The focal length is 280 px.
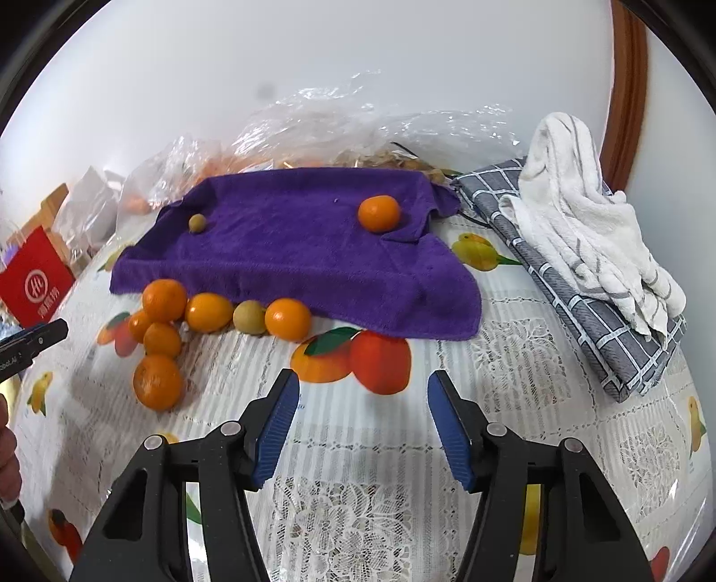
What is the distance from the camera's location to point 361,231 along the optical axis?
0.278 meters

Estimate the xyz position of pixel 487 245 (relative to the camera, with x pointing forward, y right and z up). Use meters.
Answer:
(0.275, 0.136, 0.065)

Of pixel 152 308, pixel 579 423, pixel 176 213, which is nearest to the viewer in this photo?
pixel 579 423

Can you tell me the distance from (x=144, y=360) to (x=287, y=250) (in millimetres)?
170

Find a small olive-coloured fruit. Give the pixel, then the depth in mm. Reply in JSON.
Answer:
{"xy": [197, 223], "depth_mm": 289}

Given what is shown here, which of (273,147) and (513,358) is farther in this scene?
(273,147)

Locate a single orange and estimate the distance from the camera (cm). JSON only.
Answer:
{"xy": [378, 213], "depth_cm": 25.6}

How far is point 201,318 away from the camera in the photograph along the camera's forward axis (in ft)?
0.613

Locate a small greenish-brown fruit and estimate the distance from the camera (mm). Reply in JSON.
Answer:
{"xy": [249, 317], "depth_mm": 189}

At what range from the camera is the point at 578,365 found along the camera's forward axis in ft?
0.553

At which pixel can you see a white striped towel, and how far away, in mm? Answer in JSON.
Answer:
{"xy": [582, 224], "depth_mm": 192}

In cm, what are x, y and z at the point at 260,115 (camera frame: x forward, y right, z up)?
(36.0, -17.3, 31.8)

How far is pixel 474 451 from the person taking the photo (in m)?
0.061

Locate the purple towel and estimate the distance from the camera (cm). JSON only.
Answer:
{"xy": [291, 251], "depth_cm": 26.3}

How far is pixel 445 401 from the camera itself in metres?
0.085

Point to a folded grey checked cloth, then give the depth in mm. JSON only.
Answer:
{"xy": [595, 323], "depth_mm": 165}

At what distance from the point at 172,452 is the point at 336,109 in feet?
1.423

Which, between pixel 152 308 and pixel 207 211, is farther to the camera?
pixel 207 211

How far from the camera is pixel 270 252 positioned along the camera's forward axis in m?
0.264

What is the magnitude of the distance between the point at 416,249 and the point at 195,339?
0.213 m

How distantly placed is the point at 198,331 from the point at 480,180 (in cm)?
35.2

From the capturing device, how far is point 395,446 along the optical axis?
0.145m

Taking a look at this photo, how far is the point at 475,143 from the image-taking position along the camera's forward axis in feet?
0.993
